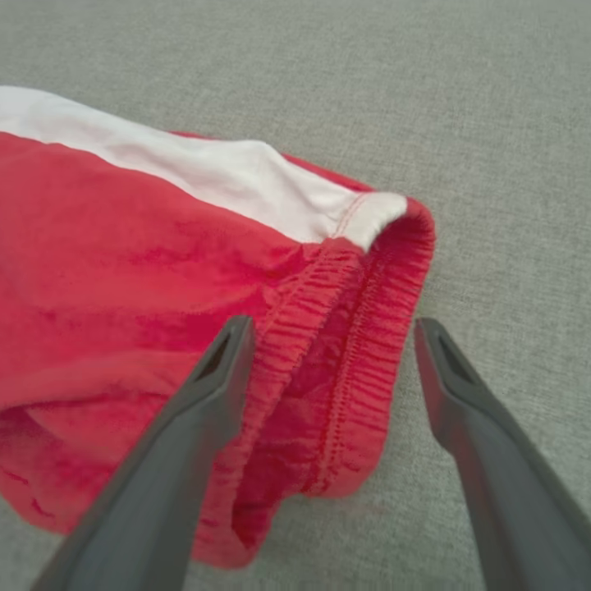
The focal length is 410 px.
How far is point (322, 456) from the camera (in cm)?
12.2
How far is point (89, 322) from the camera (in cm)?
14.0
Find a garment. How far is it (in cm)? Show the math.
Location: (39, 240)
Edge pixels: (40, 525), (133, 123)
Size in pixels = √((133 − 40)² + (525 − 123)²) = 413 px
Real size ≈ 15.3 cm
Depth = focal length × real size / size in pixels = 410 × 15.3 / 413 = 15.2 cm
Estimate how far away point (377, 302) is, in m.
0.13
